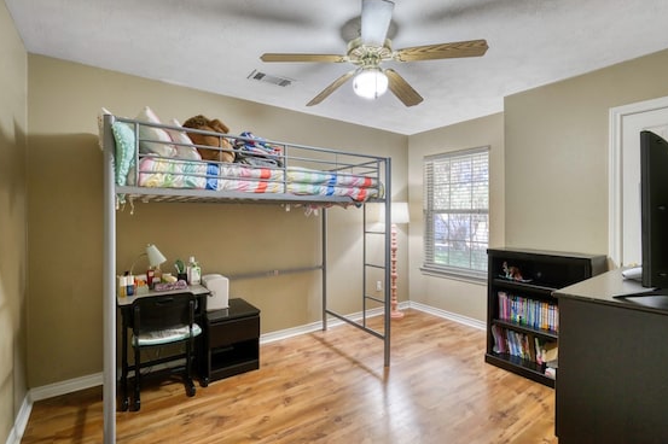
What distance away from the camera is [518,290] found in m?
3.02

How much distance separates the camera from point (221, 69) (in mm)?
2622

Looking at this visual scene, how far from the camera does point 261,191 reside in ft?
7.50

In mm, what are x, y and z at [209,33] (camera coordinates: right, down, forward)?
(-790, -1202, 2116)

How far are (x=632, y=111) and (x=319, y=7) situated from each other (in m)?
2.45

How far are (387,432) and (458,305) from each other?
2388 mm

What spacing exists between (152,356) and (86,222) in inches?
47.9

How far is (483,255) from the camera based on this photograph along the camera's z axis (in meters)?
3.92

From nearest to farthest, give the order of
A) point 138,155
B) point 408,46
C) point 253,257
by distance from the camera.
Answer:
point 138,155 → point 408,46 → point 253,257

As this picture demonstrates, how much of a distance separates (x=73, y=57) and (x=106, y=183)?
53.5 inches

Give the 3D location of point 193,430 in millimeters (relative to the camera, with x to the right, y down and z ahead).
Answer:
(-870, 1293, 2095)

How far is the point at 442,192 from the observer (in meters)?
4.33

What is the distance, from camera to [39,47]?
2.28 metres

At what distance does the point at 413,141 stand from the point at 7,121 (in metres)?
4.05

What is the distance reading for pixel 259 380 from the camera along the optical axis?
270 centimetres

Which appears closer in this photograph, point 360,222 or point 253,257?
point 253,257

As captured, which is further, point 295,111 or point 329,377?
point 295,111

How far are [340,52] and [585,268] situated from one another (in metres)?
2.42

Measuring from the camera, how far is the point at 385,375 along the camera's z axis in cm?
278

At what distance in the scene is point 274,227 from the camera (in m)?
3.51

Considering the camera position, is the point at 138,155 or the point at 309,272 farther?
the point at 309,272

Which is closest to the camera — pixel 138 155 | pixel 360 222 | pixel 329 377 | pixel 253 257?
pixel 138 155

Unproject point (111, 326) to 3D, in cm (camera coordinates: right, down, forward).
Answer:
(-121, 57, 183)
